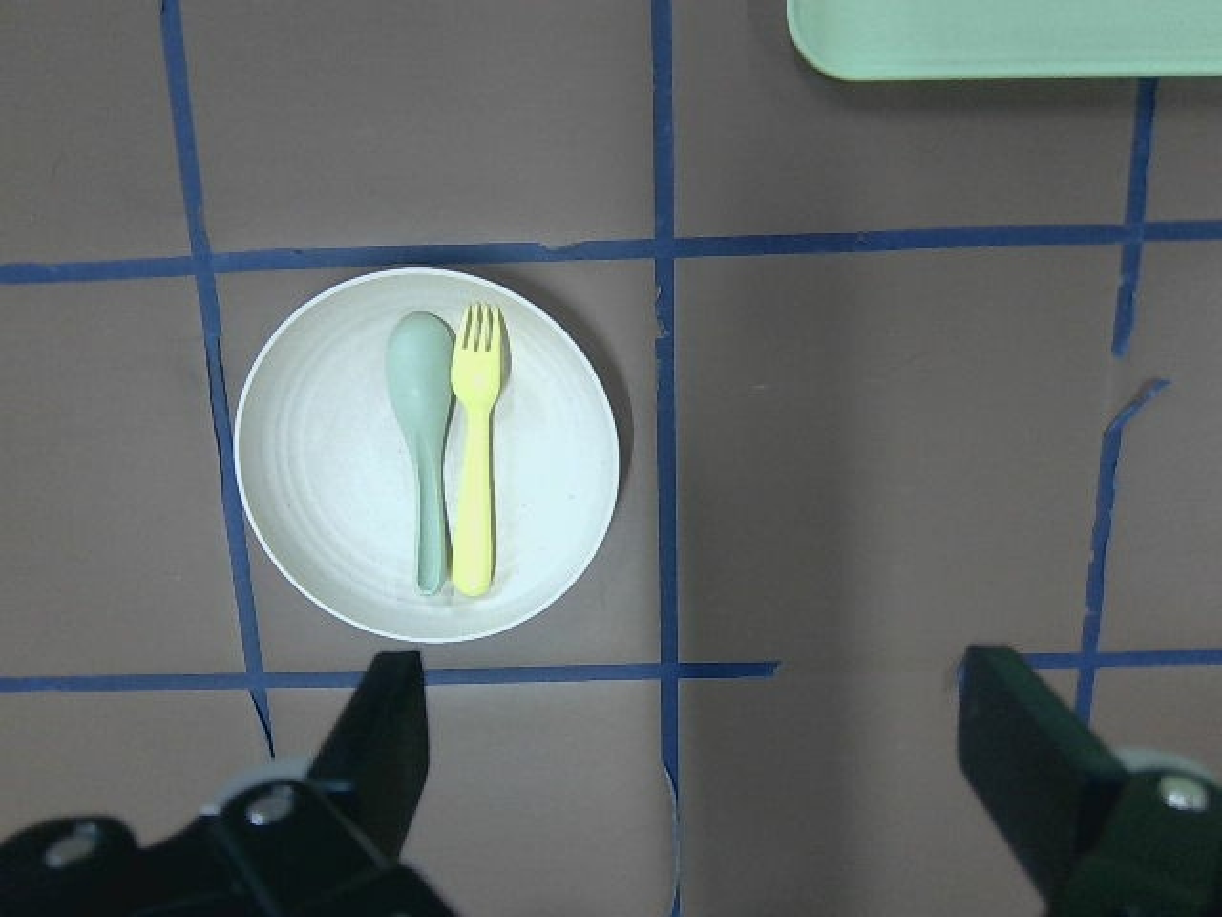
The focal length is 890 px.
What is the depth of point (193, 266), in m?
0.463
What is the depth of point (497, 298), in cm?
45.5
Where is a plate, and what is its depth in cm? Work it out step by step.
Position in the image: (319, 453)
Opposite edges: (235, 455), (617, 455)
Apparent size = 617 - 235 = 382 px
Physical size ~ 19.7 cm
Depth = focal length * physical size / apparent size = 890 * 19.7 / 382 = 45.9 cm
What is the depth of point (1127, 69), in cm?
43.2
